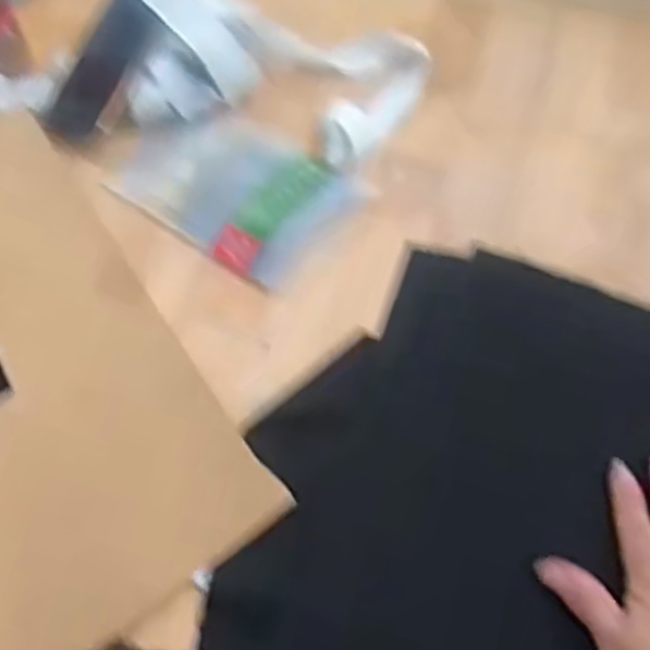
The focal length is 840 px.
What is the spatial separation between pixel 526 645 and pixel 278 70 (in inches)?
18.39

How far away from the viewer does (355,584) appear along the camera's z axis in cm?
48.5

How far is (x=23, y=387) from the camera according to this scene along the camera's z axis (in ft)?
1.76

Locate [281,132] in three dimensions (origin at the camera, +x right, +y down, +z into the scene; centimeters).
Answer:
(-3.6, -15.9, 68.8)

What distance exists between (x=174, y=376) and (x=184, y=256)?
0.10 meters

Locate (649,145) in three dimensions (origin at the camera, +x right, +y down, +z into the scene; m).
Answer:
(0.241, -0.134, 0.638)

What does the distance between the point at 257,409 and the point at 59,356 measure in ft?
0.45

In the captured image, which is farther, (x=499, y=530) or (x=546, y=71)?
(x=546, y=71)

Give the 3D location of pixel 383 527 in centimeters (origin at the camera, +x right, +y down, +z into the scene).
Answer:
(3.3, 11.6, 49.6)

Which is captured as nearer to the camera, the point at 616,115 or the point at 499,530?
the point at 499,530

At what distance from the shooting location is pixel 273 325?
577 mm

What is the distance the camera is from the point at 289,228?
0.60 m

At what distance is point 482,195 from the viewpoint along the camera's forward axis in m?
0.62

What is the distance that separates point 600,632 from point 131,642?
0.815 feet

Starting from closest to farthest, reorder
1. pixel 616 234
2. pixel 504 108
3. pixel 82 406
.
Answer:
pixel 82 406 → pixel 616 234 → pixel 504 108

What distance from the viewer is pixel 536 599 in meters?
0.46

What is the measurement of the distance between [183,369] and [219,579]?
0.14 m

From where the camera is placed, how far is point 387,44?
0.69 m

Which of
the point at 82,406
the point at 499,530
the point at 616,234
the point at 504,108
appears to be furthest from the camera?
the point at 504,108

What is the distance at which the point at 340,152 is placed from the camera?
2.078 ft

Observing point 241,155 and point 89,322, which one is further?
point 241,155

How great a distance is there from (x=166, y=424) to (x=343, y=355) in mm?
124

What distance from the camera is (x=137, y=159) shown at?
0.64 m
